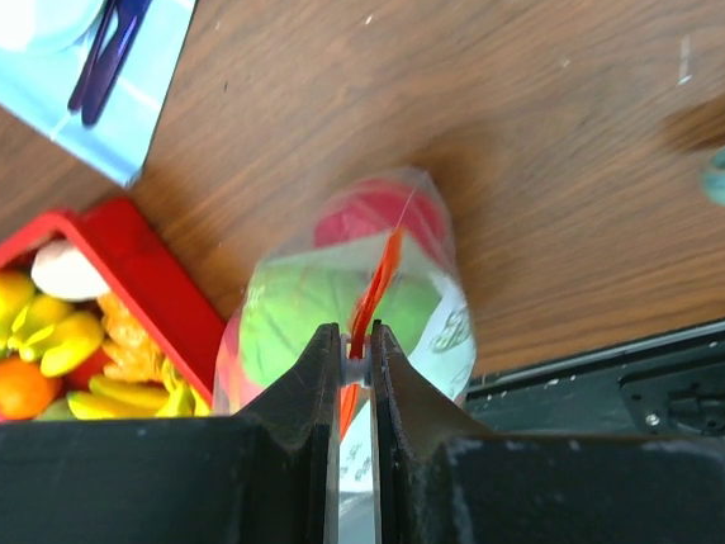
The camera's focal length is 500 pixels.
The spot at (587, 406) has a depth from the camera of 40 centimeters.
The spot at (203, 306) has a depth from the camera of 46 centimeters.
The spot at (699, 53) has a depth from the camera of 27 centimeters.
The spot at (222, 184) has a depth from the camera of 40 centimeters.
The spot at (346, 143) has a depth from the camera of 35 centimeters.
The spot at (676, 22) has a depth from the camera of 26 centimeters.
